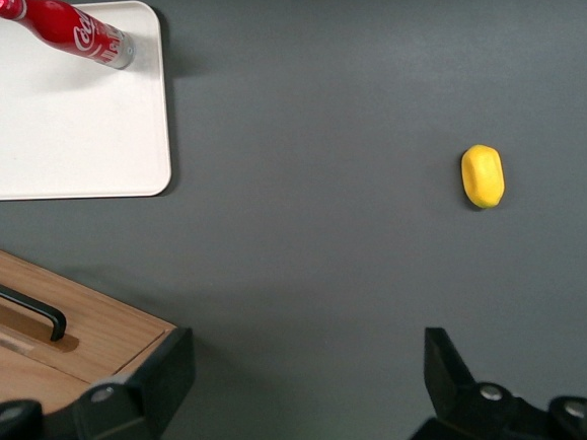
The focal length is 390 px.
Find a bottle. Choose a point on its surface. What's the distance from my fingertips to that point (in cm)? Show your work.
Where the fingertips would meet: at (304, 335), depth: about 15.5 cm
Bottle: at (62, 25), depth: about 41.7 cm
Forward = object depth - fingertip depth = 41.7 - 15.5 = 26.2 cm
Right of the fingertips: about -27.8 cm
Down from the fingertips: about -24.3 cm
Straight-line distance = sqrt(forward^2 + right^2 + down^2) = sqrt(26.2^2 + (-27.8)^2 + (-24.3)^2) = 45.3 cm
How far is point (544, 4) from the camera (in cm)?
50.5
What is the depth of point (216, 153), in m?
0.551
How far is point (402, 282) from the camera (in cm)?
55.8
